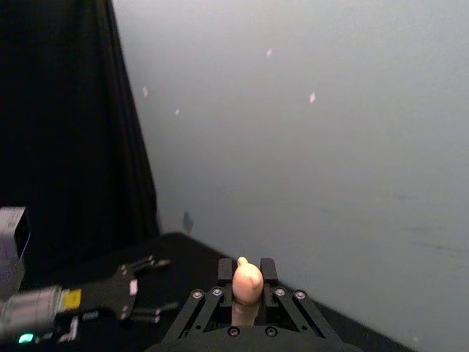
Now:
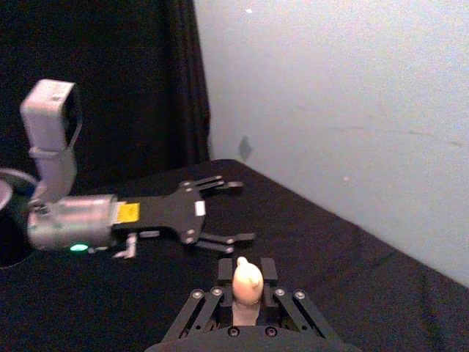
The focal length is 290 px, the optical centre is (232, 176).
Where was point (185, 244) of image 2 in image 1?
[120, 320]
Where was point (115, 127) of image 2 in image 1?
[64, 213]
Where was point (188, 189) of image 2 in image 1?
[124, 272]
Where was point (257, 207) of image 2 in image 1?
[197, 276]
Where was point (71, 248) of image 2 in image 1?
[20, 338]
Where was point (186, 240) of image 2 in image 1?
[121, 317]
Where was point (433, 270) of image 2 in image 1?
[332, 311]
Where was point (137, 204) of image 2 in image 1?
[79, 291]
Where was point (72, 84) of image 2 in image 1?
[23, 210]
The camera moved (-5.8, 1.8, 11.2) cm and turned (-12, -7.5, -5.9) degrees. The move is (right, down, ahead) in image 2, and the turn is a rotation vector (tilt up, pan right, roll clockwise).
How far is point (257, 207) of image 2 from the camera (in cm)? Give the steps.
Same point in image 1: (197, 276)
Lens distortion: small
Corrected for the turn = (197, 276) rotated by (12, 7.5, 5.9) degrees = (229, 209)
Parallax in x = 229 - 257 = -28 px
Pixels from centre = 229 - 232 = -3 px
Depth = (focal length * move right - pixels from centre * move ahead) / parallax = (290 * (-5.8) - (-3) * 11.2) / (-28) = (-1682 - (-33.6)) / (-28) = -1648.4 / (-28) = 58.9 cm
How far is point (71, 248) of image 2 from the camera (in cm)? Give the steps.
Same point in image 1: (20, 338)
Lens distortion: small
Corrected for the turn = (20, 338) rotated by (12, 7.5, 5.9) degrees = (77, 240)
Parallax in y = 240 - 248 = -8 px, too small to triangulate
Depth by eye: about 29.4 cm
